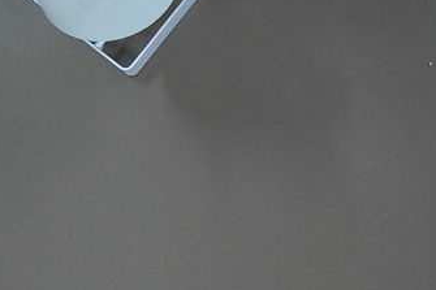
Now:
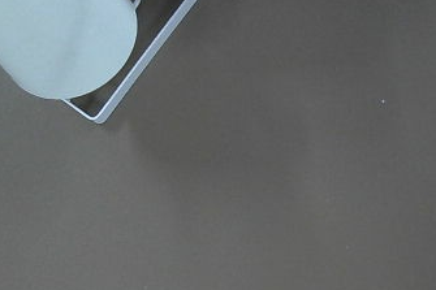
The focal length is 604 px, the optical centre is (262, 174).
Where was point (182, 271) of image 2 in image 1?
[214, 232]
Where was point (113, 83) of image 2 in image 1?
[148, 33]
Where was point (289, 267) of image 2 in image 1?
[325, 232]
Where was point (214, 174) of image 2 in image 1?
[249, 133]
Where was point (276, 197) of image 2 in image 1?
[314, 159]
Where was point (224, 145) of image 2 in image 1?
[261, 102]
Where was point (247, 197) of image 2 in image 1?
[284, 158]
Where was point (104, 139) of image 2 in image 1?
[136, 92]
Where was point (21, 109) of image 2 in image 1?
[49, 58]
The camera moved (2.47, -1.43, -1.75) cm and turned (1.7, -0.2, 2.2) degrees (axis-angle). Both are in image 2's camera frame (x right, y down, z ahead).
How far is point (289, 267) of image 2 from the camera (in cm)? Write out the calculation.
Same point in image 1: (325, 232)
Lens distortion: small
Corrected for the turn = (325, 232) rotated by (-1.7, 0.2, -2.2) degrees = (330, 248)
Parallax in x = 330 - 289 = 41 px
Pixels from centre = 330 - 262 = 68 px
Depth = (focal length · move right - pixels from centre · move ahead) / parallax = (604 · 2.47 - 68 · (-1.75)) / 41 = (1491.88 - (-119)) / 41 = 1610.88 / 41 = 39.3 cm
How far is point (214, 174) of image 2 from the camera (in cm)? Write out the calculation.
Same point in image 1: (249, 133)
Lens distortion: small
Corrected for the turn = (249, 133) rotated by (-1.7, 0.2, -2.2) degrees = (250, 151)
Parallax in x = 250 - 214 = 36 px
Pixels from centre = 250 - 262 = -12 px
Depth = (focal length · move right - pixels from centre · move ahead) / parallax = (604 · 2.47 - (-12) · (-1.75)) / 36 = (1491.88 - 21) / 36 = 1470.88 / 36 = 40.9 cm
